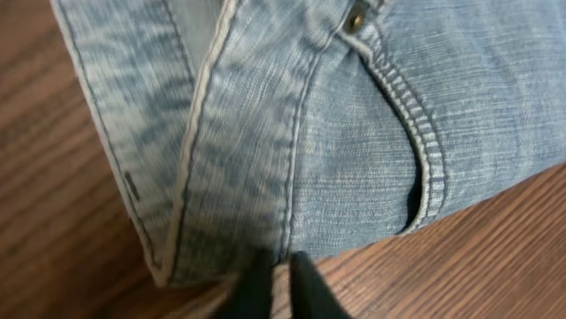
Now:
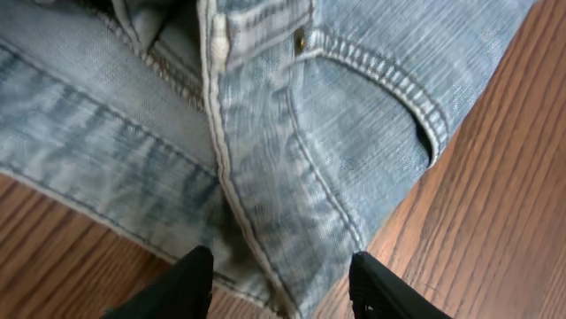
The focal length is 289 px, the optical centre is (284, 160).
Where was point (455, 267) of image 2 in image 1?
out of view
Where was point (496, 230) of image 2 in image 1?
out of view
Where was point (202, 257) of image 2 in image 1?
on the gripper
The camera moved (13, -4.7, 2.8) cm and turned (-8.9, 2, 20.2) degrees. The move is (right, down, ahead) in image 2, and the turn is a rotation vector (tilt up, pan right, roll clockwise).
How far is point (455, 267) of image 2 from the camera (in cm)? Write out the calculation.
Match in image 1: out of view, so can't triangulate
Depth ≈ 16.1 cm
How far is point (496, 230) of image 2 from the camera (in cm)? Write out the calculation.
Match in image 1: out of view, so can't triangulate
Depth ≈ 16.9 cm
